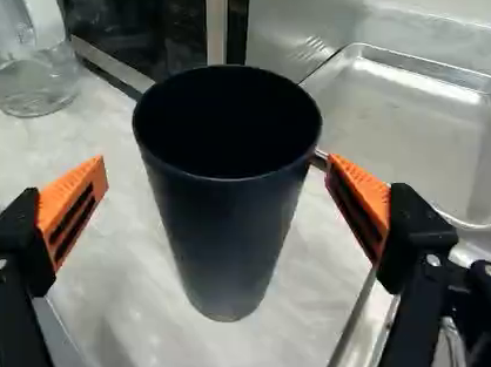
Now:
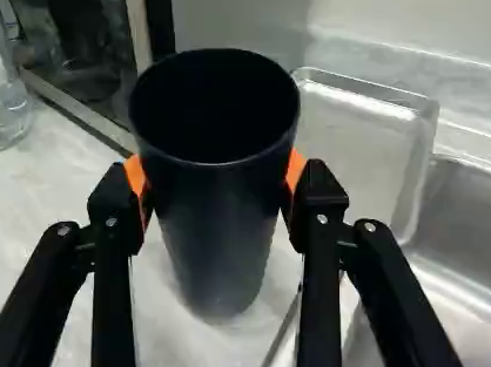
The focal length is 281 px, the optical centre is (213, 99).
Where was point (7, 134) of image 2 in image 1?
[57, 97]
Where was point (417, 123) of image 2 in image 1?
[486, 107]
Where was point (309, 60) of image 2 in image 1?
[362, 35]
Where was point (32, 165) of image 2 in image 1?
[82, 129]
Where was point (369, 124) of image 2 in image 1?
[431, 105]
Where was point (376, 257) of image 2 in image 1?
on the gripper
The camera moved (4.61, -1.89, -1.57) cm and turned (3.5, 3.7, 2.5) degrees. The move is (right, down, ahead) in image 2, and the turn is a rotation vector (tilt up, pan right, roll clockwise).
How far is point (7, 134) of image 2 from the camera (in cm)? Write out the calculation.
Same point in image 1: (57, 97)
Lens distortion: small
Corrected for the turn = (57, 97) rotated by (-3.5, -3.7, -2.5) degrees = (32, 122)
Parallax in x = 32 − 7 = 25 px
Pixels from centre = 32 − 213 = -181 px
Depth = (focal length × move right − pixels from centre × move ahead) ÷ parallax = (281 × 4.61 − (-181) × (-1.57)) ÷ 25 = (1295.41 − 284.17) ÷ 25 = 1011.24 ÷ 25 = 40.4 cm
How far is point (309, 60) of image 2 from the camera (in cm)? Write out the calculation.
Same point in image 1: (362, 35)
Lens distortion: small
Corrected for the turn = (362, 35) rotated by (-3.5, -3.7, -2.5) degrees = (335, 49)
Parallax in x = 335 − 309 = 26 px
Pixels from centre = 335 − 213 = 122 px
Depth = (focal length × move right − pixels from centre × move ahead) ÷ parallax = (281 × 4.61 − 122 × (-1.57)) ÷ 26 = (1295.41 − (-191.54)) ÷ 26 = 1486.95 ÷ 26 = 57.2 cm
